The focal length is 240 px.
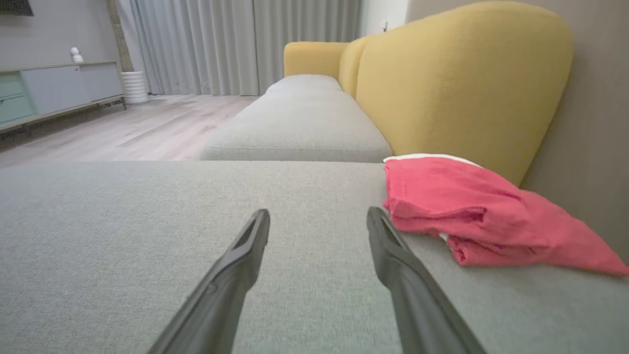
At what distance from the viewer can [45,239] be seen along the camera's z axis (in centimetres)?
24.8

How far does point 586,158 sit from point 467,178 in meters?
0.45

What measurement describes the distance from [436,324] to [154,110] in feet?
11.07

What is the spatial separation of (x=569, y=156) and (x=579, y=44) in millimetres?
233

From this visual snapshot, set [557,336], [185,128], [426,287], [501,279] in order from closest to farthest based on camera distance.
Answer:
[426,287] → [557,336] → [501,279] → [185,128]

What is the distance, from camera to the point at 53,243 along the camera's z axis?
0.24 metres

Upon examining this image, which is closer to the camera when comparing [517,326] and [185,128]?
[517,326]

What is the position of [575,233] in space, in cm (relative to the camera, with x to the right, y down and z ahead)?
(29.5, 4.2, 26.1)

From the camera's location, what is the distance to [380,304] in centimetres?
20.0

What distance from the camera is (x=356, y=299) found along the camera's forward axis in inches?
8.02

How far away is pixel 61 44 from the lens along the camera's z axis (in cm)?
220.4

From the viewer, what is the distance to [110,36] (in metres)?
2.78

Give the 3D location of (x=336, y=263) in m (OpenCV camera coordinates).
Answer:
(0.021, 0.064, 0.233)

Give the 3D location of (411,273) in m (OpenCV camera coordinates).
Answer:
(0.030, 0.024, 0.074)

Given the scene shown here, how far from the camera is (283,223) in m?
0.28

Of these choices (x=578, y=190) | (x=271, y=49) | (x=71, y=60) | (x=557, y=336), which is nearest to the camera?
(x=557, y=336)

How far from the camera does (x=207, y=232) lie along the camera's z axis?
0.863 ft

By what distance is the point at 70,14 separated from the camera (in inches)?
88.66

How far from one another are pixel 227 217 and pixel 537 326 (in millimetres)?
313

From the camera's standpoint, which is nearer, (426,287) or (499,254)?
(426,287)

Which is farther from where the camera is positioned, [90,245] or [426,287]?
[90,245]

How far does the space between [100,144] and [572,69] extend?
7.893 ft

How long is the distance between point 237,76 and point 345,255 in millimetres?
3980
